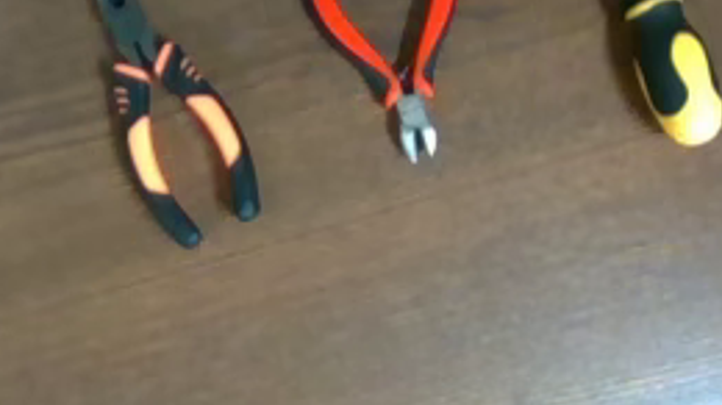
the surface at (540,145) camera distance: 17.4 in
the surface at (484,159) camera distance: 17.2 in
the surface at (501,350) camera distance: 16.9 in
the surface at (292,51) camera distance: 17.2 in
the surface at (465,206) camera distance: 17.1 in
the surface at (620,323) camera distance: 17.1 in
